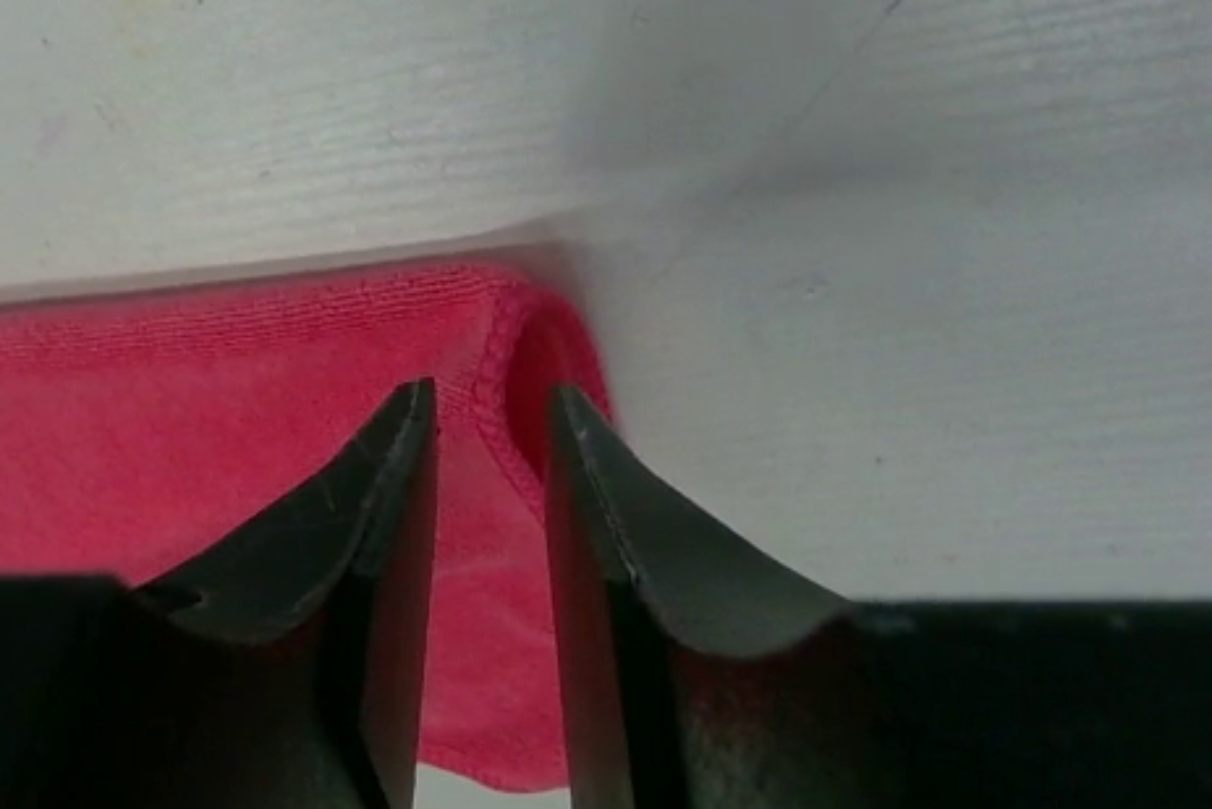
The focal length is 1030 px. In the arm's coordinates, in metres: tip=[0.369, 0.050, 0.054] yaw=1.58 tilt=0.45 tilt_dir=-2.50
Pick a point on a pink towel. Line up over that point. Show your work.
Pink towel: at (66, 435)
Where the gripper would land: (557, 266)
Gap right in the picture ≈ -0.118 m
Gap up in the picture ≈ -0.063 m
Picture right, in the arm's axes = (cos(yaw), sin(yaw)) = (cos(1.58), sin(1.58)) = (-0.009, 1.000)
Picture up, in the arm's axes = (-sin(yaw), cos(yaw)) = (-1.000, -0.009)
Move = gap right × picture right + gap up × picture up = -0.118 × (-0.009, 1.000) + (-0.063) × (-1.000, -0.009) = (0.064, -0.117) m
Target = tip + move = (0.369, 0.050) + (0.064, -0.117) = (0.433, -0.067) m
Distance to move = √(0.064² + (-0.117)²) = 0.133 m
Lined up to begin with (within 0.02 m)? 0.133 ≥ 0.02, so no
